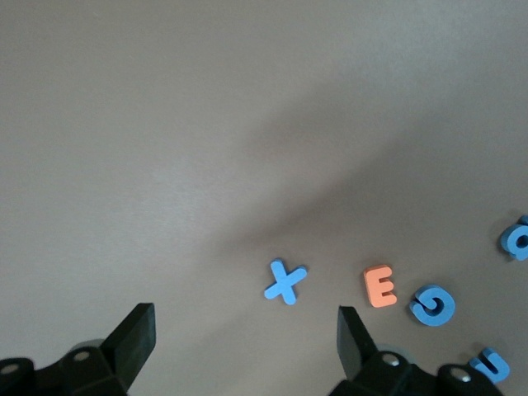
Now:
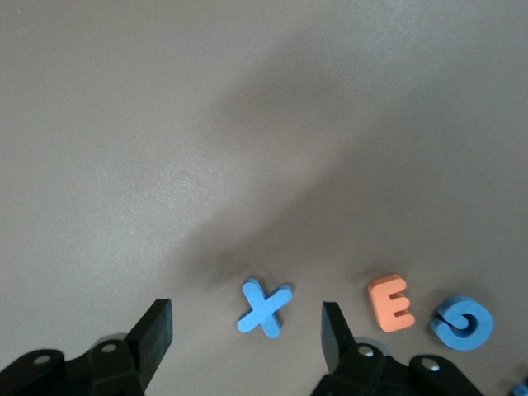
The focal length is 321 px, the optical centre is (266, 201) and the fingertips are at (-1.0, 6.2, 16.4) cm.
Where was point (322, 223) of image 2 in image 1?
[333, 222]
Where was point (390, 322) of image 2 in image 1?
[378, 300]
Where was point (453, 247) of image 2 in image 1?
[429, 246]
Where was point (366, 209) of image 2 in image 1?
[366, 214]
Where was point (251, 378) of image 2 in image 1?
[271, 336]
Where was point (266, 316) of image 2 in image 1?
[286, 288]
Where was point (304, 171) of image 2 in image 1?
[322, 182]
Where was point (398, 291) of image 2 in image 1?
[385, 277]
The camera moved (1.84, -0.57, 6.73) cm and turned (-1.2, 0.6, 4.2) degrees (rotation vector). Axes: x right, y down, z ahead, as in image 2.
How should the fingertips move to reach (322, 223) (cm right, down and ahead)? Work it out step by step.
In image 1: (333, 222)
Lens distortion: small, but the shift is too small to rely on once the turn is undone
Depth by eye ≈ 18.9 cm
Right of the camera = (x - centre x) × depth / focal length = (322 - 266) × 18.9 / 321 = 3.3 cm
Down from the camera = (y - centre y) × depth / focal length = (223 - 201) × 18.9 / 321 = 1.3 cm
Offset = (right, down, depth) - fingertips = (3.3, 1.3, 18.9) - (-1.0, 6.2, 16.4) = (4.3, -4.9, 2.5) cm
If I closed now, would that point be between the fingertips? no
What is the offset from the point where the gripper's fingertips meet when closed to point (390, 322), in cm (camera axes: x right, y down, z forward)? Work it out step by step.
In image 1: (378, 300)
Lens distortion: small
Without the rotation = (378, 300) rotated by (1.2, -0.6, -4.2) degrees = (380, 284)
Shift in y = 284 - 322 = -38 px
Pixels from centre = 284 - 201 = 83 px
Depth = (focal length × move down - pixels from centre × move ahead) / shift = (321 × (-0.57) - 83 × 6.73) / (-38) = (-182.97 - 558.59) / (-38) = -741.56 / (-38) = 19.5 cm
Right of the camera ≈ 7.6 cm
Down from the camera ≈ 7.5 cm
Offset = (right, down, depth) - fingertips = (7.6, 7.5, 19.5) - (-1.0, 6.2, 16.4) = (8.6, 1.3, 3.1) cm
If I closed now, would that point be between the fingertips? no
